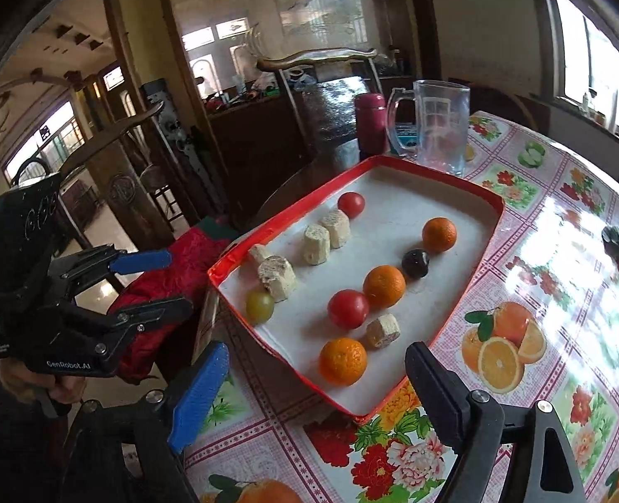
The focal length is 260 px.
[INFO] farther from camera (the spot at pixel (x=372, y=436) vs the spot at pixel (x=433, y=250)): the spot at pixel (x=433, y=250)
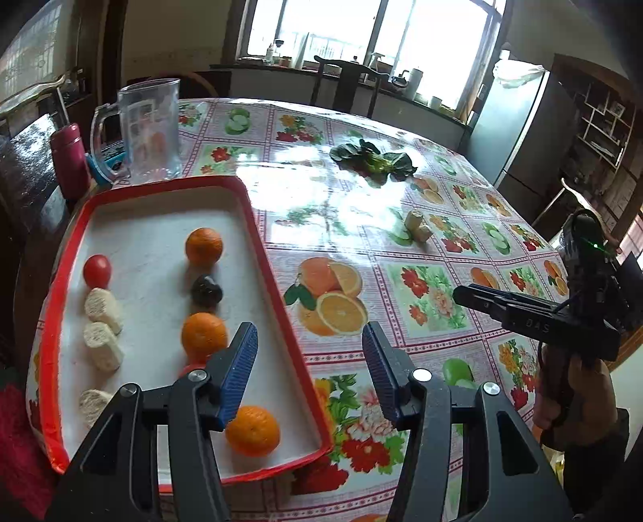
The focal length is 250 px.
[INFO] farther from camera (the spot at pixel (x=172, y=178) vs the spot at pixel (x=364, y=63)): the spot at pixel (x=364, y=63)
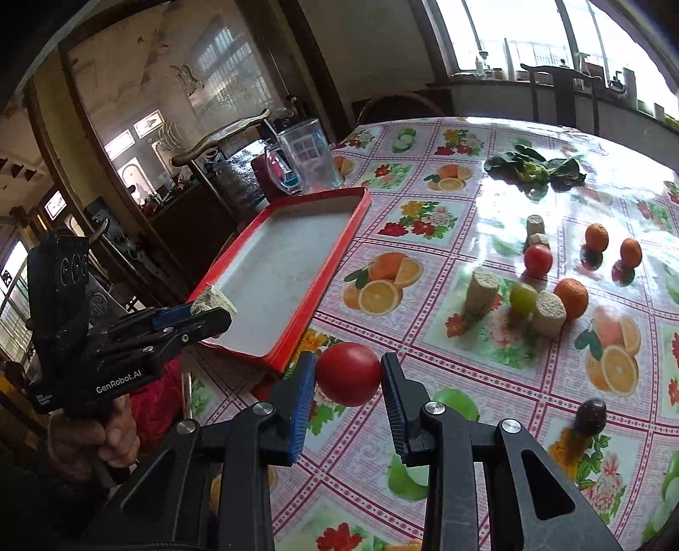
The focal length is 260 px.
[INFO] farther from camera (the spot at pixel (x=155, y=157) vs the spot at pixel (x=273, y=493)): the spot at pixel (x=155, y=157)
